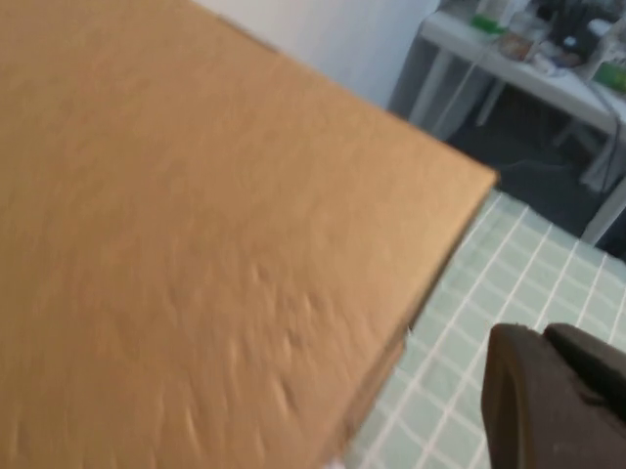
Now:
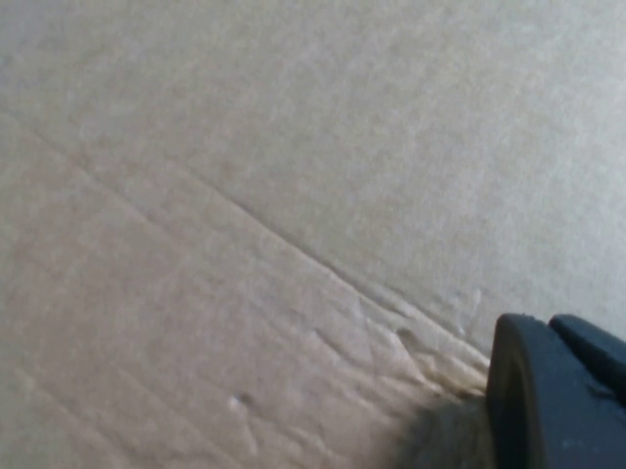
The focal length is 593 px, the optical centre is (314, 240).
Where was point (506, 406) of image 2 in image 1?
on the gripper
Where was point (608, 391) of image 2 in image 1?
on the gripper
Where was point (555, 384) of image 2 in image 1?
on the gripper
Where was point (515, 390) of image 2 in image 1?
on the gripper
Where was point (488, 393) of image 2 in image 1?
on the gripper
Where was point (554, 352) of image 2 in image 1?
on the gripper
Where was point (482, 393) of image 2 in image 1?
on the gripper
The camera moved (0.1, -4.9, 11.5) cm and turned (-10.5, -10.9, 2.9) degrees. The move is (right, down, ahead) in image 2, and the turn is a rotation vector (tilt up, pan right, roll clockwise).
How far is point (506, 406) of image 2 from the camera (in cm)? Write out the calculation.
In image 1: it moves with the camera, so can't triangulate
Depth by eye ≈ 10.6 cm
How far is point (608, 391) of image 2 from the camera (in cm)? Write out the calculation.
In image 1: it moves with the camera, so can't triangulate
Depth by eye ≈ 8.9 cm
